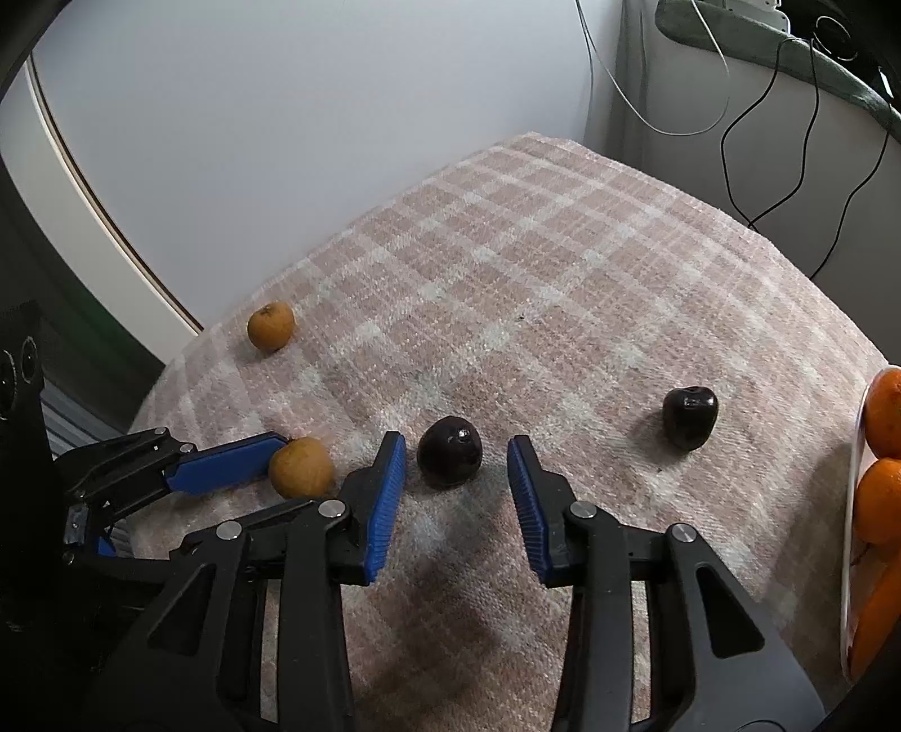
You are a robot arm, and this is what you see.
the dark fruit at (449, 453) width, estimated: 24 mm
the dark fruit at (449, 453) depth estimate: 117 mm
